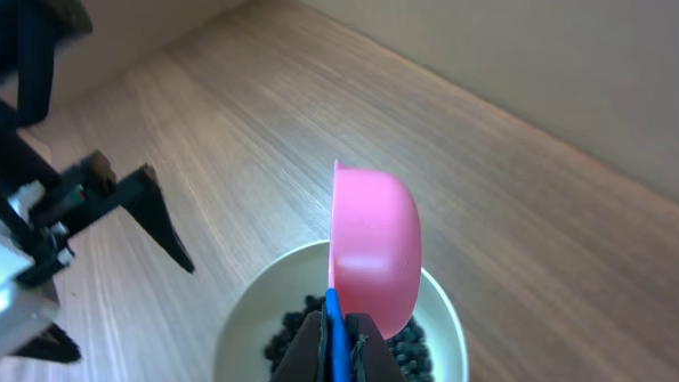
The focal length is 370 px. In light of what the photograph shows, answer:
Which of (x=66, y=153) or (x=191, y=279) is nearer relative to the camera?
(x=191, y=279)

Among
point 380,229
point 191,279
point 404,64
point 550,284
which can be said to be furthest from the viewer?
point 404,64

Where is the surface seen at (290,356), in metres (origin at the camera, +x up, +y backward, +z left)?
(-0.031, -0.068, 0.009)

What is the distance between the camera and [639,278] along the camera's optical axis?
310 millimetres

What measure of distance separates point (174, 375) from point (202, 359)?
0.03 m

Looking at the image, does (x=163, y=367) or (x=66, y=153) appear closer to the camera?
(x=163, y=367)

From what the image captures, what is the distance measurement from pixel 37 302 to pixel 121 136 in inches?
21.20

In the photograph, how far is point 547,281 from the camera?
327 millimetres

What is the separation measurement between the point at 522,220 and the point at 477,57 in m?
0.21

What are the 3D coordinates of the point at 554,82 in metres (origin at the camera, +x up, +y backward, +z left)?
(0.112, -0.381, -0.222)

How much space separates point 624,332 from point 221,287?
371 mm

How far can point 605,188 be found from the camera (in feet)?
1.20

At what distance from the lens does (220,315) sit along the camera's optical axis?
381 millimetres

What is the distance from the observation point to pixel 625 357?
28.1cm

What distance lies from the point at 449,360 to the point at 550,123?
1.004ft

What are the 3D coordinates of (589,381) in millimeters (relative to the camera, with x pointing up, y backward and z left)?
(-145, -277, -191)

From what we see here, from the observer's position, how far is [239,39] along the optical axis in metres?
0.72

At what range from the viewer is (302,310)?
0.31m

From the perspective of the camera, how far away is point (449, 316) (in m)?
0.23

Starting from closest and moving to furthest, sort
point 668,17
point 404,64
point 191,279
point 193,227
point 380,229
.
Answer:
point 380,229
point 668,17
point 191,279
point 193,227
point 404,64

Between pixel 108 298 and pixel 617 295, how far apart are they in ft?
1.70

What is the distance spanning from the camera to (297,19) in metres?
0.71

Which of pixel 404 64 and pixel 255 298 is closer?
pixel 255 298
